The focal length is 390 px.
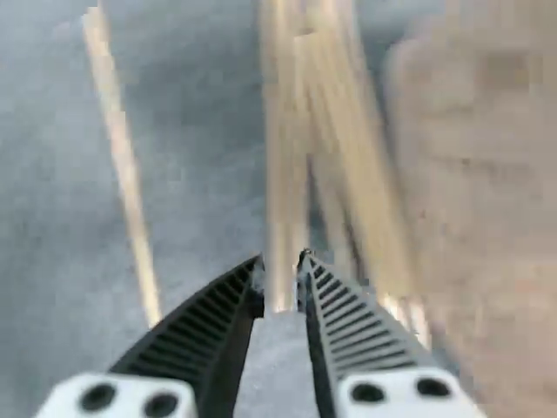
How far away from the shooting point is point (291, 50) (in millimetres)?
202

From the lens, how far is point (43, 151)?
227mm

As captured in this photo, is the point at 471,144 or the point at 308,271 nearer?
the point at 308,271

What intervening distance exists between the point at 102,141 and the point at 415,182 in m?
0.174

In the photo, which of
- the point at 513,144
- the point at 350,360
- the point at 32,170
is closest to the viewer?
the point at 350,360

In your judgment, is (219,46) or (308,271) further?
(219,46)

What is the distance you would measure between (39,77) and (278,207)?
0.496 ft

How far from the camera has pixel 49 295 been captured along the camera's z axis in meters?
0.244

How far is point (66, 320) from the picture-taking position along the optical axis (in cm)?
24.5

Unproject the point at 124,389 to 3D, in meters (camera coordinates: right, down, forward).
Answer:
(-0.029, 0.034, 0.073)

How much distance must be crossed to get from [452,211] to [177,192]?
0.150 m

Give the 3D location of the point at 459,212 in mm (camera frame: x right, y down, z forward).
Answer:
(96, 3, 208)

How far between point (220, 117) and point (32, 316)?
0.174m

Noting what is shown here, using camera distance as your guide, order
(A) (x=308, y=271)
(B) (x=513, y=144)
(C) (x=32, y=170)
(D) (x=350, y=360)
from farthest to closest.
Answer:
(C) (x=32, y=170)
(B) (x=513, y=144)
(A) (x=308, y=271)
(D) (x=350, y=360)

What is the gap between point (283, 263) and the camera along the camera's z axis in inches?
8.76

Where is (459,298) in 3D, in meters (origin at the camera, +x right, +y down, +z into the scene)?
(0.099, 0.049, 0.216)

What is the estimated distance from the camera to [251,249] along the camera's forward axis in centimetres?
22.3

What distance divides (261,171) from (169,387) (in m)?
0.151

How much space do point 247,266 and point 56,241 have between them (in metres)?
0.164

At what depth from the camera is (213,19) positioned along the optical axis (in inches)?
8.00

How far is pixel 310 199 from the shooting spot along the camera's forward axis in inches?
8.43

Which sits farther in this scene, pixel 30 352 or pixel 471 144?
pixel 30 352

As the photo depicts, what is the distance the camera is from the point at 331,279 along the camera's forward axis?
0.379 ft
